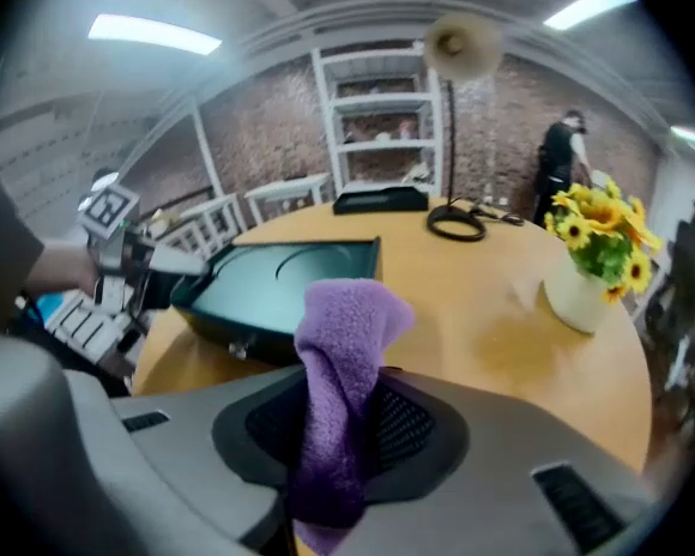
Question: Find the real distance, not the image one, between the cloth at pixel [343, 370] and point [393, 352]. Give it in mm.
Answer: 110

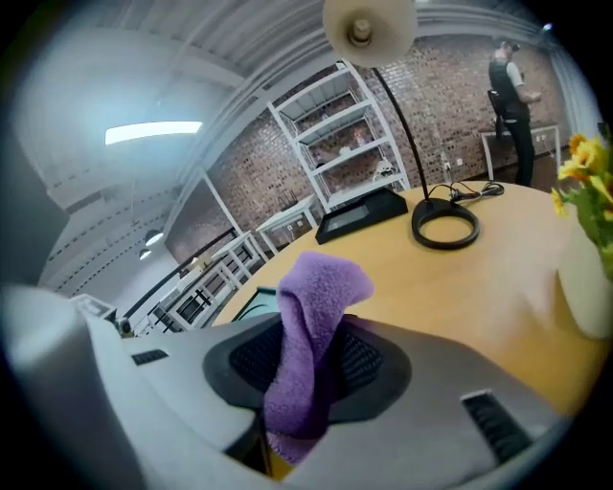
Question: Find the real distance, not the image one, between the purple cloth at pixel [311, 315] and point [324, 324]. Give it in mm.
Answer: 9

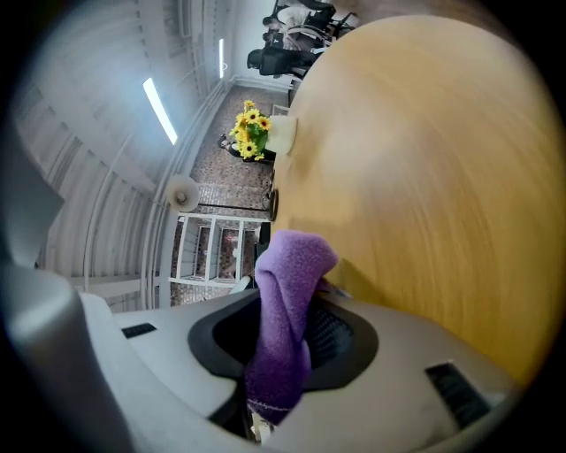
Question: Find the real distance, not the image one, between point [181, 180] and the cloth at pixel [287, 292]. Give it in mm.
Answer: 560

